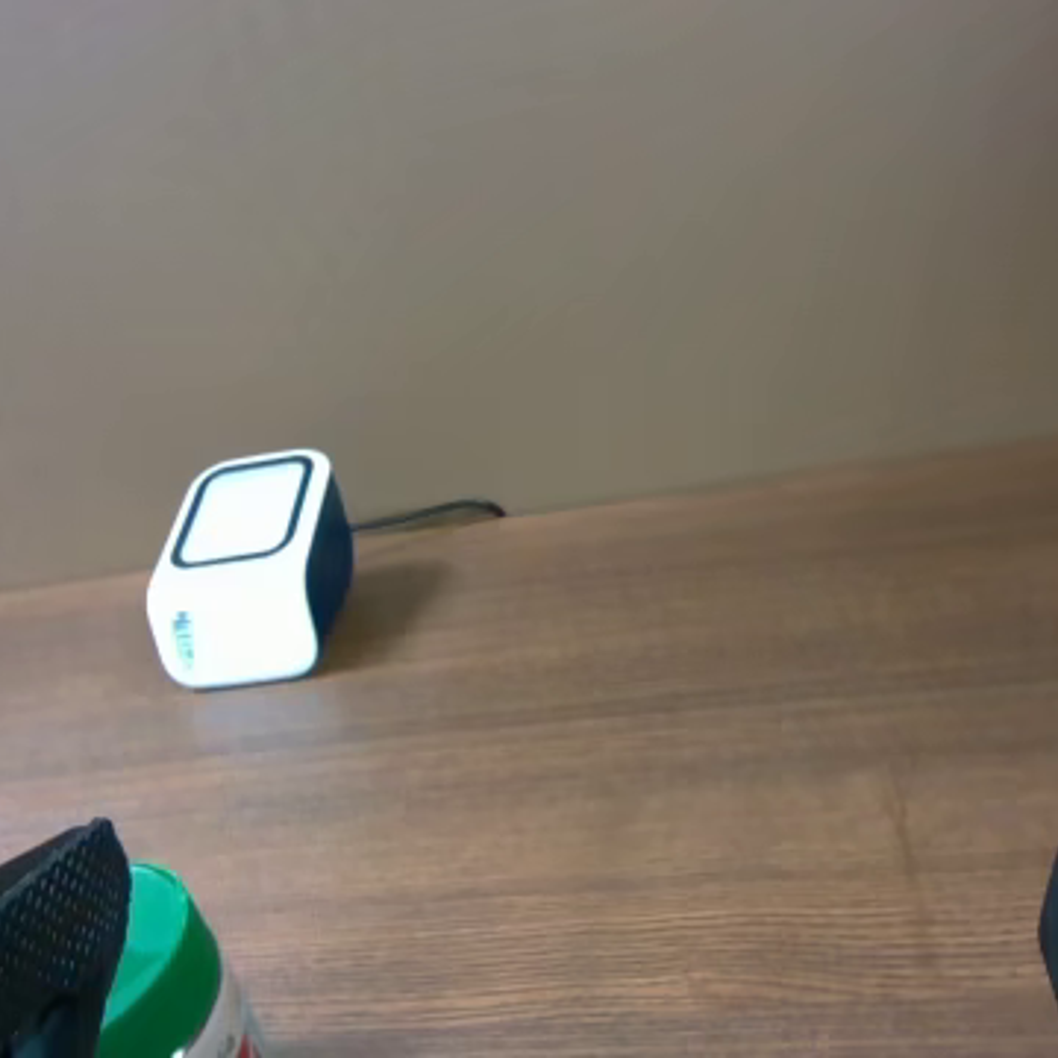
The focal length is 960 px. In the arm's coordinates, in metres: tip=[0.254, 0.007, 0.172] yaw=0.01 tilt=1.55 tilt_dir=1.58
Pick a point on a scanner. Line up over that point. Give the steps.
Scanner: at (251, 568)
Where the gripper would land: below the picture
Gap right in the picture ≈ -0.198 m
Gap up in the picture ≈ 0.362 m
Picture right, in the arm's axes = (cos(yaw), sin(yaw)) = (cos(0.01), sin(0.01)) = (1.000, 0.010)
Picture up, in the arm's axes = (-sin(yaw), cos(yaw)) = (-0.010, 1.000)
Move = gap right × picture right + gap up × picture up = -0.198 × (1.000, 0.010) + 0.362 × (-0.010, 1.000) = (-0.202, 0.360) m
Target = tip + move = (0.254, 0.007) + (-0.202, 0.360) = (0.052, 0.367) m
Length of the move = √((-0.202)² + 0.360²) = 0.413 m
Already lined up (within 0.02 m)? 0.413 ≥ 0.02, so no
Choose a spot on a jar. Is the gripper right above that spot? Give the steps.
Jar: at (160, 971)
Where the gripper would land: below the picture
Gap right in the picture ≈ -0.121 m
Gap up in the picture ≈ 0.087 m
Picture right, in the arm's axes = (cos(yaw), sin(yaw)) = (cos(0.01), sin(0.01)) = (1.000, 0.010)
Picture up, in the arm's axes = (-sin(yaw), cos(yaw)) = (-0.010, 1.000)
Move = gap right × picture right + gap up × picture up = -0.121 × (1.000, 0.010) + 0.087 × (-0.010, 1.000) = (-0.122, 0.086) m
Target = tip + move = (0.254, 0.007) + (-0.122, 0.086) = (0.132, 0.093) m
Length of the move = √((-0.122)² + 0.086²) = 0.149 m
Lined up (within 0.02 m)? 0.149 ≥ 0.02, so no
